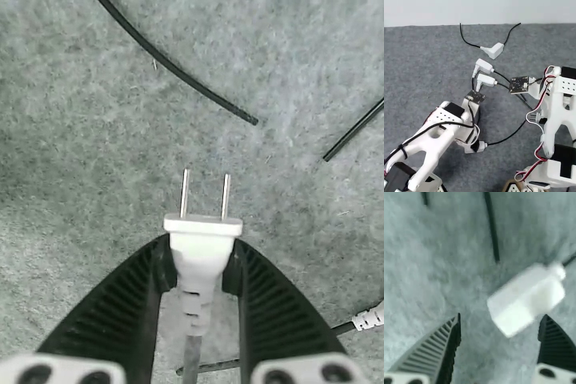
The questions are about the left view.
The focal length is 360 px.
Which is more close to camera, the surface at <34, 228> or the surface at <376, 263>?
[A] the surface at <376, 263> [B] the surface at <34, 228>
[A] the surface at <376, 263>
distance from camera to the white two-prong plug located at <203, 227>?
[A] 5.9 cm [B] 12.3 cm
[B] 12.3 cm
Give me the depth of the surface at <124, 72>.
[A] 6.6 cm [B] 17.1 cm [C] 10.6 cm [D] 4.1 cm
[B] 17.1 cm
How far apart are the white two-prong plug located at <203, 227> and the surface at <145, 114> in real space, point to point?
[A] 7.9 cm [B] 4.9 cm [C] 3.0 cm
[A] 7.9 cm
Depth of the surface at <53, 323> minus depth of the surface at <145, 114>?
[A] 15.1 cm [B] 7.8 cm
[B] 7.8 cm
Can you tell how far the surface at <299, 218> is from the camera?
[A] 18.7 cm [B] 9.3 cm
[A] 18.7 cm
